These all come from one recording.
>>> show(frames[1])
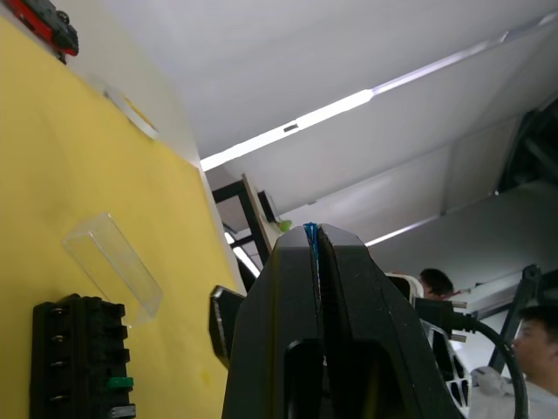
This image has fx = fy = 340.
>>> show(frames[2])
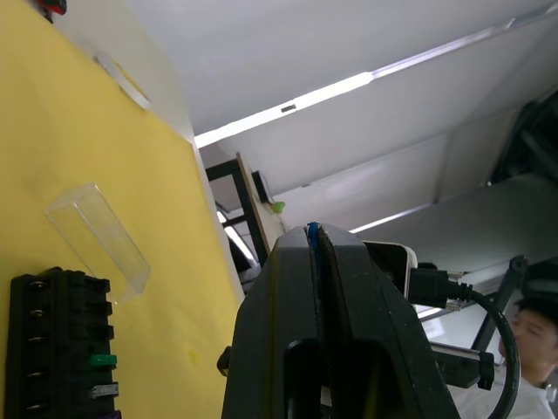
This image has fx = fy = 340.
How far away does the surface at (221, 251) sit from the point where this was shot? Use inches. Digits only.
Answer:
23.5
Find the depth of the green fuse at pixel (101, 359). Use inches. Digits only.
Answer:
7.0
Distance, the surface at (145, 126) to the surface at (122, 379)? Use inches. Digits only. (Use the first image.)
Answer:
14.3
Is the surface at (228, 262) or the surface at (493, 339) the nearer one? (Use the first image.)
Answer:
surface at (493, 339)
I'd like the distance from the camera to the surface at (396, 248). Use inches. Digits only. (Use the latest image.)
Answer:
7.9
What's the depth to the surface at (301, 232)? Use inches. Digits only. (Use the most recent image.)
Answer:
3.7
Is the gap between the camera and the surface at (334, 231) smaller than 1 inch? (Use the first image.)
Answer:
No
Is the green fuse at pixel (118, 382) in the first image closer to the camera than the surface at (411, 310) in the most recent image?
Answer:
No
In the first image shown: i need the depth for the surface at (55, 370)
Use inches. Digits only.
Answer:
6.7
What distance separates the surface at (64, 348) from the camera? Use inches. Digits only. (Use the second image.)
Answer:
6.4
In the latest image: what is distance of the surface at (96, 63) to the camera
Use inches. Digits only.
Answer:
16.2
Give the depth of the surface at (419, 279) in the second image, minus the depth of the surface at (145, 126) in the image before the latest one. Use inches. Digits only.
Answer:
-10.9
